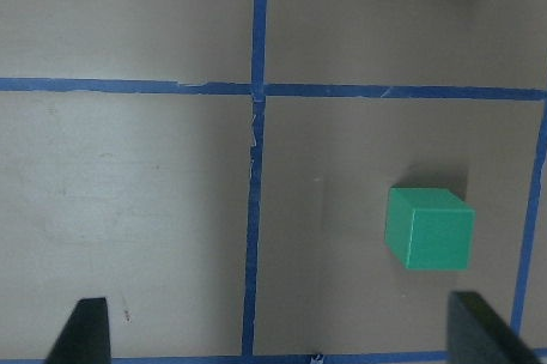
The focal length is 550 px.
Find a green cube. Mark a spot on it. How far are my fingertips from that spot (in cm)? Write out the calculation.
Where the fingertips would meet: at (273, 306), depth ≈ 16.0 cm
Green cube: at (427, 234), depth ≈ 41.7 cm
Forward = object depth - fingertip depth = 41.7 - 16.0 = 25.7 cm
Right of the fingertips ≈ 13.5 cm
Down from the fingertips ≈ 3.9 cm
Distance = sqrt(forward^2 + right^2 + down^2) = sqrt(25.7^2 + 13.5^2 + 3.9^2) = 29.3 cm
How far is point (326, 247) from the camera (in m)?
0.468
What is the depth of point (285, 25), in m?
0.428
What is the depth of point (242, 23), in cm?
42.5
